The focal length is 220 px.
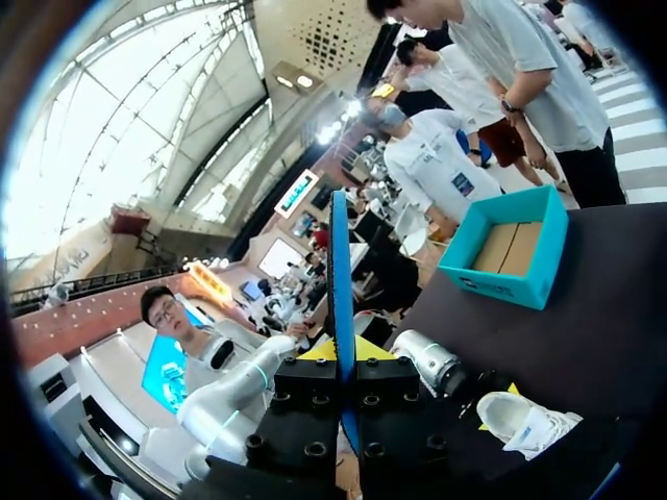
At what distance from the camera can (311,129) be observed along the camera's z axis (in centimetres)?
646.6

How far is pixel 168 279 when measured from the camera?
358.9cm

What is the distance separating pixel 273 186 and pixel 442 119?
7303 mm

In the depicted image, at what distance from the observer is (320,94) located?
5.501 meters

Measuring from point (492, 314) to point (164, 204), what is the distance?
6497 millimetres

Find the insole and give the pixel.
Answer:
(339, 271)

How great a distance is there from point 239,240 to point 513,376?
8.060 metres

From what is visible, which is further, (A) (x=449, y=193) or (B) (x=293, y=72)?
(B) (x=293, y=72)

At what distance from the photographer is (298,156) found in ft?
22.970

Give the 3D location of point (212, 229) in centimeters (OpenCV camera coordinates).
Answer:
(-438.4, -85.8, 607.6)

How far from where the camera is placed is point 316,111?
5967 mm

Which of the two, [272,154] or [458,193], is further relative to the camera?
[272,154]

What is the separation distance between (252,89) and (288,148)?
2506 millimetres

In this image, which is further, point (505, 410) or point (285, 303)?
point (285, 303)

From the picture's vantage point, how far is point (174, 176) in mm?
4034

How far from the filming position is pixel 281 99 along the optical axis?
5445 millimetres

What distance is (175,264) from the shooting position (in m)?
4.750

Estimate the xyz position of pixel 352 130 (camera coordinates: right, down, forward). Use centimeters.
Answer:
(15.9, -422.9, 653.6)
